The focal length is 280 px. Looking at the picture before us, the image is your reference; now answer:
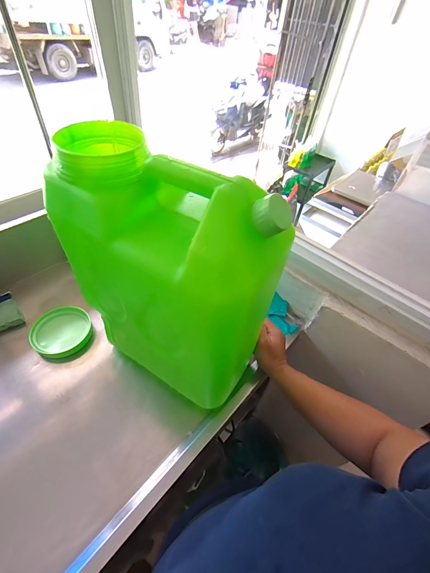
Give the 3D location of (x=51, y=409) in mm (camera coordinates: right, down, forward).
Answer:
(-300, 227, 512)

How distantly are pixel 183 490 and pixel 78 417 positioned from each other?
483mm

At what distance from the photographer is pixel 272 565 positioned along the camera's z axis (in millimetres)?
208

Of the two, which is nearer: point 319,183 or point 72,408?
point 72,408

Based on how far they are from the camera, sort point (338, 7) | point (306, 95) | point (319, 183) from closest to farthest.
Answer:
1. point (338, 7)
2. point (306, 95)
3. point (319, 183)

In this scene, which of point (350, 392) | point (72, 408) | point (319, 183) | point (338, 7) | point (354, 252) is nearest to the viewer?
point (72, 408)

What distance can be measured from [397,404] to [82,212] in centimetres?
68.8

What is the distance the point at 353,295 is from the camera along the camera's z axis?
0.575m

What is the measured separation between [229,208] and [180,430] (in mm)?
418

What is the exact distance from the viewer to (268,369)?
0.537m

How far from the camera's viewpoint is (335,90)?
2150 mm

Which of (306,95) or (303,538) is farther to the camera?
(306,95)

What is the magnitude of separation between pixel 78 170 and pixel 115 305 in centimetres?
19.6

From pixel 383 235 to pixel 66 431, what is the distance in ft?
3.330

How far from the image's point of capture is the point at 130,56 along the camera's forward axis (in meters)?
0.684

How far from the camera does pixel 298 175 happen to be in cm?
242.7

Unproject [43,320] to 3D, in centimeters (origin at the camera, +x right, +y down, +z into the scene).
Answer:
(-38.4, 7.6, 62.3)

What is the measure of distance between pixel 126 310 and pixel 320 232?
1.345 m

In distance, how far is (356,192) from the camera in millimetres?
1400

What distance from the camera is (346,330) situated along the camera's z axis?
1.914 ft

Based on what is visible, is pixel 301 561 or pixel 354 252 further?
pixel 354 252

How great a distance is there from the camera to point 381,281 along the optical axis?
1.832 ft

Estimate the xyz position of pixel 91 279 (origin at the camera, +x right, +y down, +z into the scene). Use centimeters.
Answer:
(-18.6, -1.0, 41.8)
